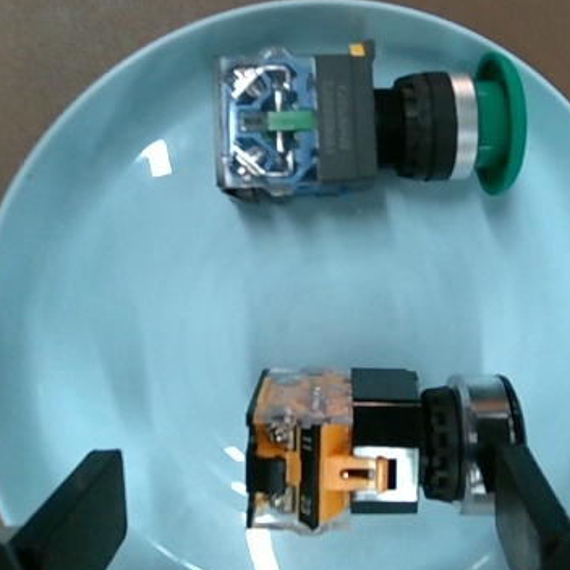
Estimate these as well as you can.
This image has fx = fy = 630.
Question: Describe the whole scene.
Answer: A shiny light blue plate sits on a brown surface and fills most of the view. Near its top is a switch-like part with a blue and grey body and a wide green cap, and below it is another with an orange and black body and a silver ring. Dark gripper fingers reach in from the bottom left and bottom right.

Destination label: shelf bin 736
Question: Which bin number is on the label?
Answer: The label says bin 736.

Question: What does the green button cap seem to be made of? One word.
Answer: Plastic

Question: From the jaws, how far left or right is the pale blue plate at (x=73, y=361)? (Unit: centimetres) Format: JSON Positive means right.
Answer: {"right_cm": -6.6}

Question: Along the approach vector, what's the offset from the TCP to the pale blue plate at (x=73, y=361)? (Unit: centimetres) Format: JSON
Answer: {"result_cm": 0.8}

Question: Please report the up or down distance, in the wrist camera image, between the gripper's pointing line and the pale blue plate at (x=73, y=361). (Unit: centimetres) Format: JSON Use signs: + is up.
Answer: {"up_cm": 2.4}

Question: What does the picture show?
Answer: Two push-button style electrical parts lie on a light blue plate, with dark gripper fingers at the lower edges.

